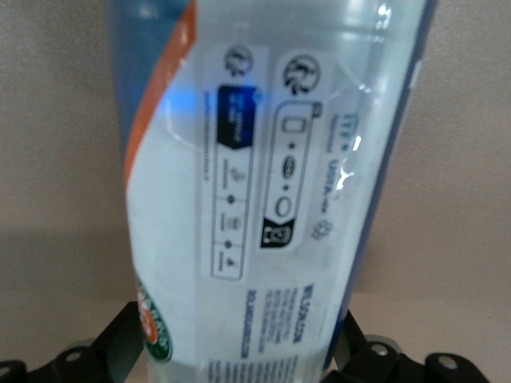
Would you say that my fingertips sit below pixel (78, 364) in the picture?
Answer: no
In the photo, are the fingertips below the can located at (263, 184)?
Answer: yes
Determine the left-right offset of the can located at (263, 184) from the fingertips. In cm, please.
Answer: right by 1.1 centimetres
